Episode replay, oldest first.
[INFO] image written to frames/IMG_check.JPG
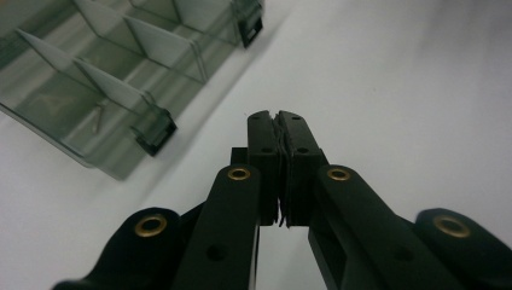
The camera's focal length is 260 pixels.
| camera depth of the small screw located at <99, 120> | 7.8in |
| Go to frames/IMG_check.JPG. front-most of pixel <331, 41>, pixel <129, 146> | pixel <129, 146> |
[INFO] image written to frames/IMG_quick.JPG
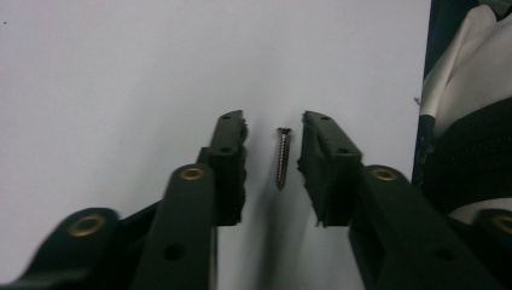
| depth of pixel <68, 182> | 4.2in |
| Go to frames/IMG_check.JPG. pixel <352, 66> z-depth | 8.4in |
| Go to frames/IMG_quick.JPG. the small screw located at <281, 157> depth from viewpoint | 4.3in |
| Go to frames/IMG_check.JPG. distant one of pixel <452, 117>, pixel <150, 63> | pixel <150, 63> |
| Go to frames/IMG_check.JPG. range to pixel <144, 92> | 6.1in |
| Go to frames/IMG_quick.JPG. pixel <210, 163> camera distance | 3.0in |
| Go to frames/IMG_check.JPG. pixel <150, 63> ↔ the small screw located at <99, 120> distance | 2.5in |
